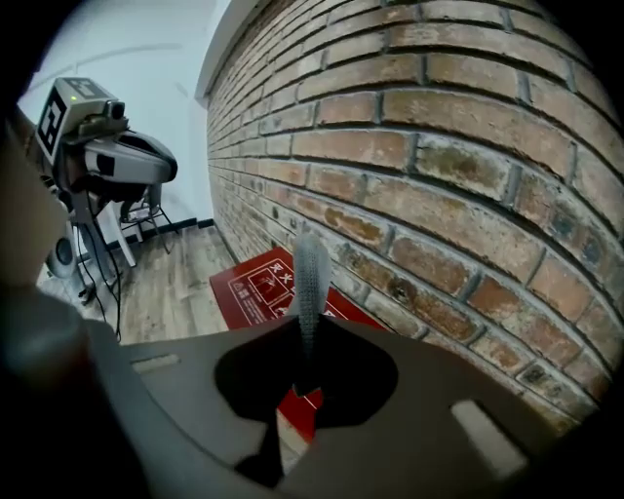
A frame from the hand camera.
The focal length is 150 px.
Q: The grey cloth near column 310, row 273 is how far from the camera? [m]
A: 0.100 metres.
Q: Is the gap between the camera and the spot at pixel column 395, row 244 smaller than 0.1 metres? Answer yes or no.
A: No.
Q: What distance is the spot at pixel column 182, row 290 from the camera at? [m]
A: 0.770 metres.
Q: Tell me which of the spot at pixel column 215, row 247 and the spot at pixel column 364, row 114 sits nearer to the lens.
A: The spot at pixel column 364, row 114.
Q: Please tell me the depth of the spot at pixel column 226, row 243 as seen from the camera. [m]
A: 1.246 metres.
Q: Between the spot at pixel column 253, row 219 and the spot at pixel column 381, row 170, which is nearer the lens?
A: The spot at pixel column 381, row 170.
